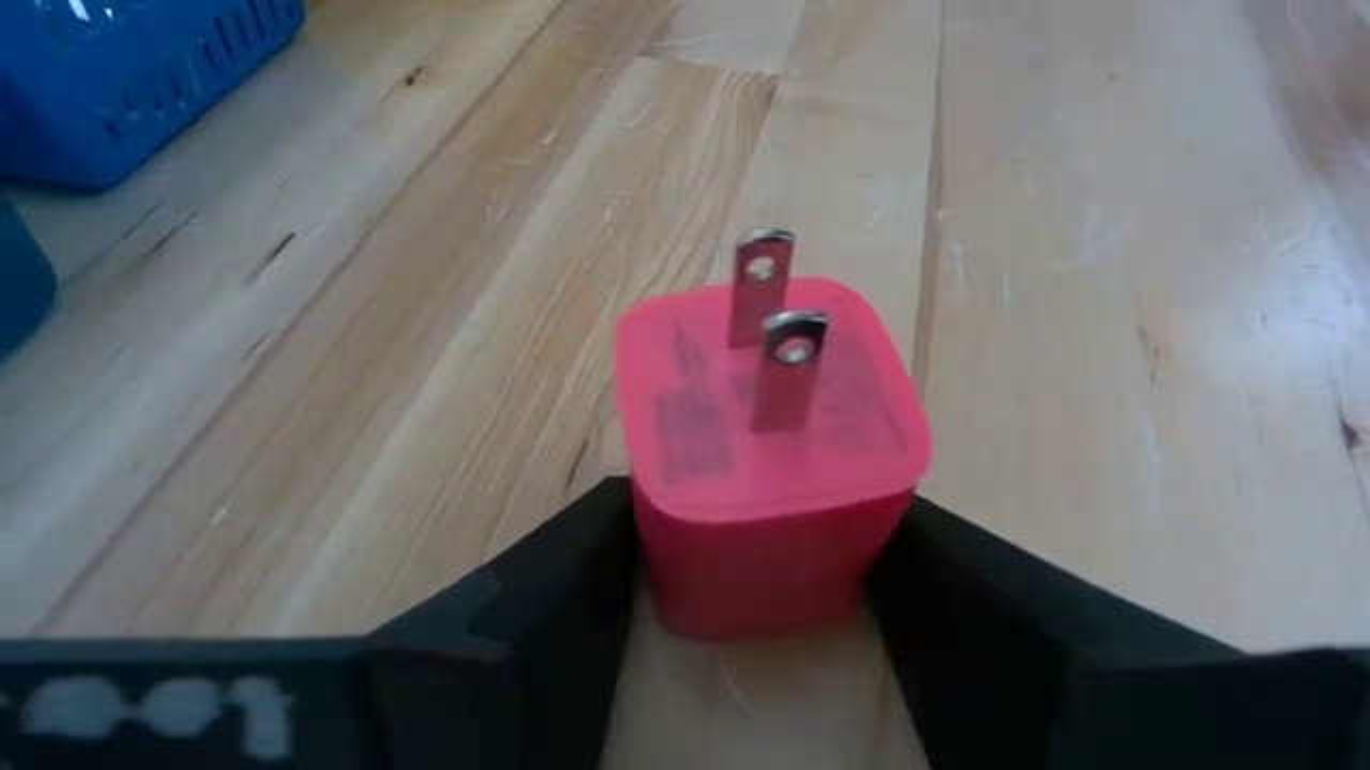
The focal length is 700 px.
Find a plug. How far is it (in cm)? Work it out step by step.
Position in the image: (778, 437)
Opposite edges: (630, 465), (918, 398)
Size in the image = sqrt((918 - 630)**2 + (465 - 398)**2) = 296 px
Real size ~ 3.4 cm
Distance = focal length * real size / size in the image = 700 * 3.4 / 296 = 8.0 cm
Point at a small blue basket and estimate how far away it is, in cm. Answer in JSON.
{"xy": [116, 65], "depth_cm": 15.3}
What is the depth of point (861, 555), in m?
0.085
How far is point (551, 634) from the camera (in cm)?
6.3
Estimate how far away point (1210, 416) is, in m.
0.124
